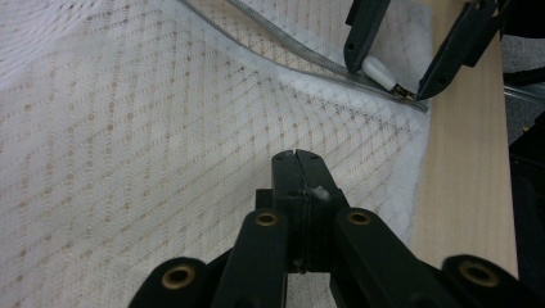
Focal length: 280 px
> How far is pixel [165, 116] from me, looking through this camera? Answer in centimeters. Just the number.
12.5
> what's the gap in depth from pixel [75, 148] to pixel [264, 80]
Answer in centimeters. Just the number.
3.0
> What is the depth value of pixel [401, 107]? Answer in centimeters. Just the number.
14.1
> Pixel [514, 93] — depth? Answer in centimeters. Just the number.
108.4
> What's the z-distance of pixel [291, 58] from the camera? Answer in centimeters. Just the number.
15.0
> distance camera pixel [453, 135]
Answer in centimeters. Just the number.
13.7
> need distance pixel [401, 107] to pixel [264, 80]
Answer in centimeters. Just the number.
7.1
